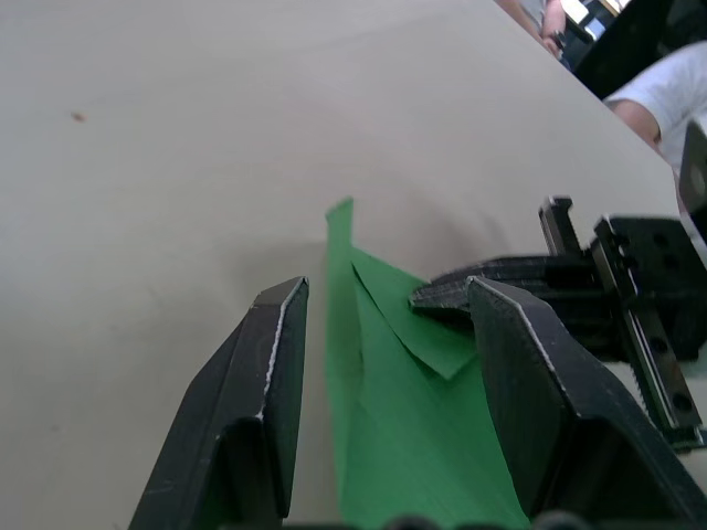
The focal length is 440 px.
Is the camera more than 100 mm away from the spot at pixel column 549, row 387?
no
Estimate the camera's range to the spot at pixel column 506, row 304. I need it in mm.
80 mm
Please determine whether the spot at pixel column 605, row 288 is closer to the camera than the spot at pixel column 268, row 402.
no
Relative to the camera, is the spot at pixel column 488, row 288 farther off than the spot at pixel column 655, row 339?
no
How far is the spot at pixel column 488, row 288 to the spot at pixel column 268, row 402 in mm?
52 mm
What distance is the spot at pixel column 560, row 432 from the camera at in mm?
60 mm
